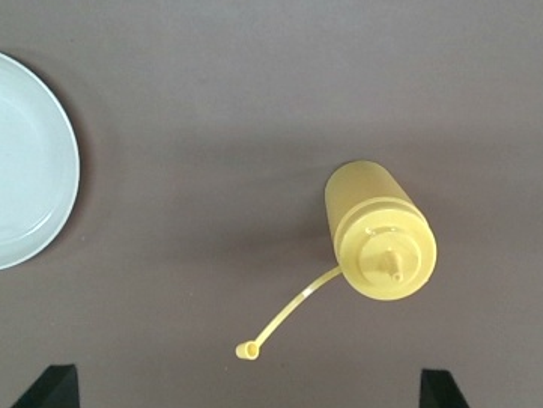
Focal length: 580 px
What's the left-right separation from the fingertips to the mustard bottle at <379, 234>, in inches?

Probably 2.6 inches to the right.

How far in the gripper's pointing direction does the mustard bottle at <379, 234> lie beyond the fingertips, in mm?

192 millimetres more.

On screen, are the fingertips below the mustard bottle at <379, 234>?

Yes.

